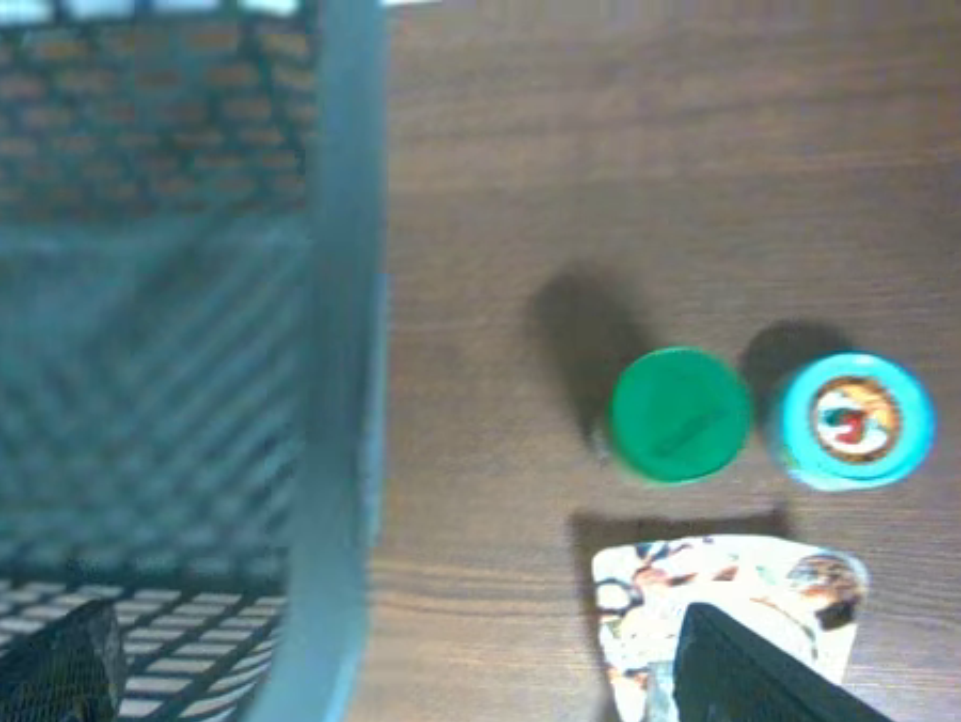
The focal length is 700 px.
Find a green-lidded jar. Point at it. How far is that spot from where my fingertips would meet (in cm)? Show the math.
Where the fingertips would meet: pixel (400, 637), depth ~ 9.5 cm
Green-lidded jar: pixel (680, 413), depth ~ 33.6 cm
Forward = object depth - fingertip depth = 33.6 - 9.5 = 24.1 cm
Right of the fingertips ~ 13.6 cm
Down from the fingertips ~ -2.0 cm
Distance = sqrt(forward**2 + right**2 + down**2) = sqrt(24.1**2 + 13.6**2 + (-2.0)**2) = 27.7 cm
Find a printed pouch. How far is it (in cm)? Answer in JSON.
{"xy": [742, 573], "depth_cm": 38.5}
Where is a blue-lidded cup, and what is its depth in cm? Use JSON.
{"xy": [857, 419], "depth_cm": 37.1}
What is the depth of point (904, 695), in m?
0.372
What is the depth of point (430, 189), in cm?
46.5
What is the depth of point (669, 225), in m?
0.437
